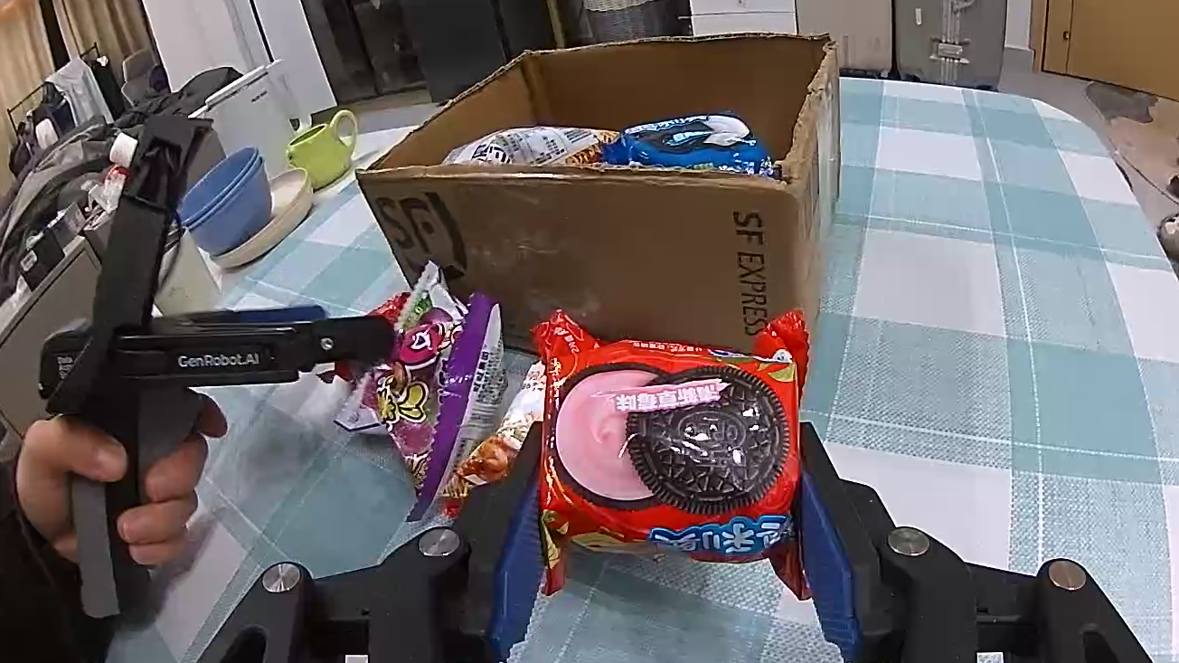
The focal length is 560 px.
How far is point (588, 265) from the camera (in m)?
0.220
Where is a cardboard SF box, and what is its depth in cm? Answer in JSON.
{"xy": [610, 234], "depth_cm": 20.5}
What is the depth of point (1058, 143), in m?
0.389
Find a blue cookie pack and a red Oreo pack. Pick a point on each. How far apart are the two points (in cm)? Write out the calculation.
Blue cookie pack: pixel (692, 145), depth ≈ 22.3 cm
Red Oreo pack: pixel (667, 441), depth ≈ 9.6 cm
Gap in the image plane ≈ 8.9 cm
Depth gap = 22.3 − 9.6 = 12.7 cm
Distance = √(gap in the image plane² + depth gap²) = √(8.9² + 12.7²) = 15.5 cm
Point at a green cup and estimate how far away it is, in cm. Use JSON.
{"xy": [326, 145], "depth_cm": 81.4}
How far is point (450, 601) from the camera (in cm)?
6.5
